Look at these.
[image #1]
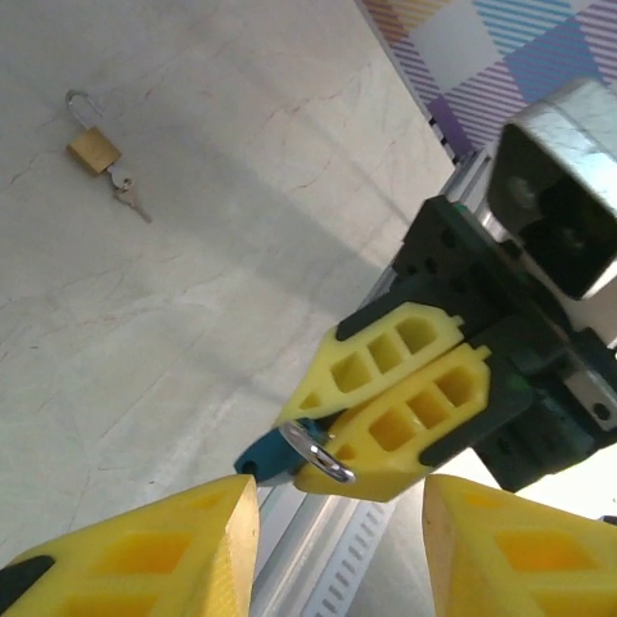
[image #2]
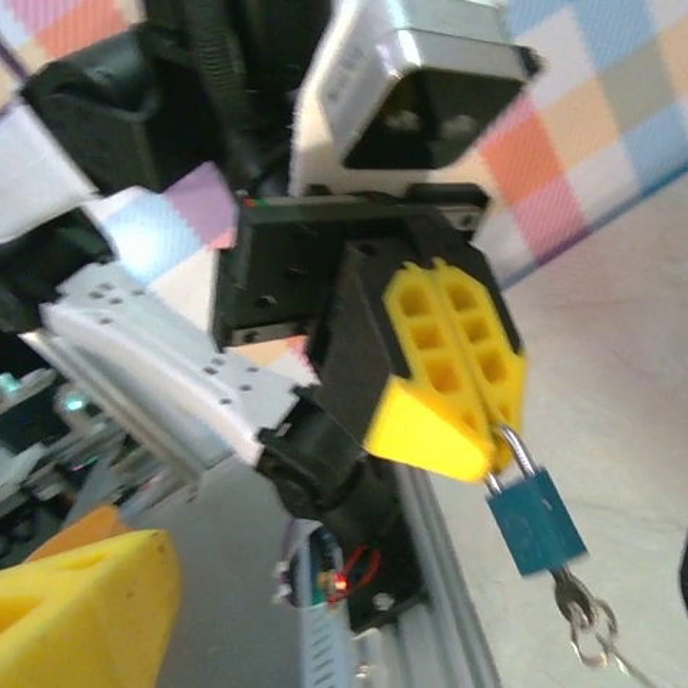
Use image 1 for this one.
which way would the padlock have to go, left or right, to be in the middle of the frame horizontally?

Right.

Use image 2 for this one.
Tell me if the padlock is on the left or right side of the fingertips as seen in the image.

Right.

